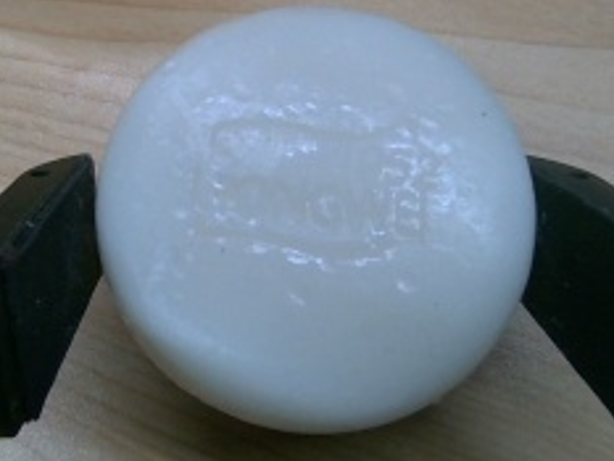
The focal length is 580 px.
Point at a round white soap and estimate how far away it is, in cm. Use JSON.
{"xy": [320, 212], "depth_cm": 7.3}
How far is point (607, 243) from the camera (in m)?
0.073
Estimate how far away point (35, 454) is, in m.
0.101
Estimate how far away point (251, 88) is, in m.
0.079
